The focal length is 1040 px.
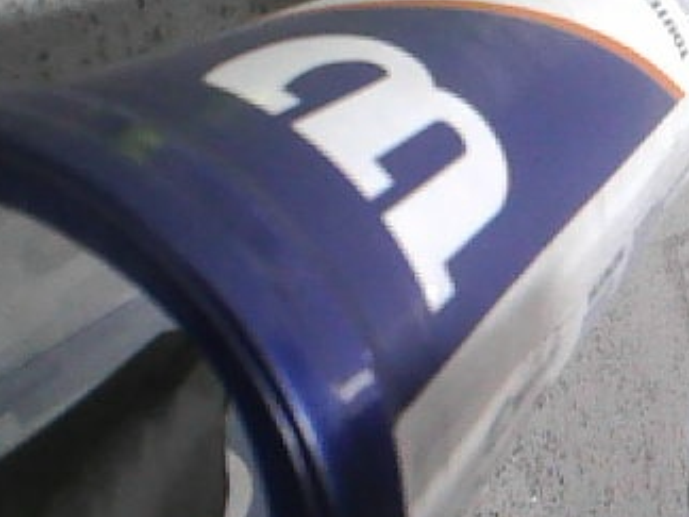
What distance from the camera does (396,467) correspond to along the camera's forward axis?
0.097 m

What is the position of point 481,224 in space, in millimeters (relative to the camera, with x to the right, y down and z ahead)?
(15, -4, 117)

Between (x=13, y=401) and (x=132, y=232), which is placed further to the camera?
(x=13, y=401)

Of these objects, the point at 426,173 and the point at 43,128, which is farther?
the point at 426,173

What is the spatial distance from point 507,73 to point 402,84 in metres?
0.022

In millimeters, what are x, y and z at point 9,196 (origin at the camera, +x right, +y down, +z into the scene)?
(-27, -5, 90)

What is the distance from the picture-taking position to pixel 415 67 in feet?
0.414

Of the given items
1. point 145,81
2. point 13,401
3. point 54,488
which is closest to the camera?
point 54,488

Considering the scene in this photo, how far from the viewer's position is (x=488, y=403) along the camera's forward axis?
0.116 m

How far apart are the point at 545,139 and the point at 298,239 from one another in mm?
53

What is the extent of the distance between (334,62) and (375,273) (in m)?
0.031

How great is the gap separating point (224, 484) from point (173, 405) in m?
0.017

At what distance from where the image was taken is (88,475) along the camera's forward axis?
0.282ft

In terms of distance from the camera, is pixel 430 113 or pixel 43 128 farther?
pixel 430 113

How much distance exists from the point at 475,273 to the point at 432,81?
2.7cm

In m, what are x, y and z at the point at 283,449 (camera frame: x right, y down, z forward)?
(-0.005, 0.015, 0.087)

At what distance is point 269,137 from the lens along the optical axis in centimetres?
10.1

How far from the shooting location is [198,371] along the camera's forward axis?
0.340 ft

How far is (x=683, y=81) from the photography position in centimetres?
18.8

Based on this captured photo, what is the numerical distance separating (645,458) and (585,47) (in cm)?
21.3

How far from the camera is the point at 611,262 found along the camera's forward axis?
15.3 cm

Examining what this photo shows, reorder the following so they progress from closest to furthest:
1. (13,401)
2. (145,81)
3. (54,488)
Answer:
(54,488) < (145,81) < (13,401)

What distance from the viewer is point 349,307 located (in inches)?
3.74
